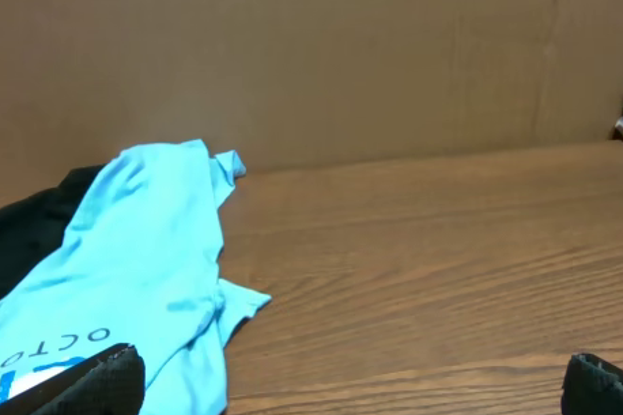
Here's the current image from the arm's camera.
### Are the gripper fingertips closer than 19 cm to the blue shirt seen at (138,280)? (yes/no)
no

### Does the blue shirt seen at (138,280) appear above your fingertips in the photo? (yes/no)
yes

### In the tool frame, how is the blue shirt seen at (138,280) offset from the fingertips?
left 19.1 cm, down 14.9 cm and forward 24.7 cm

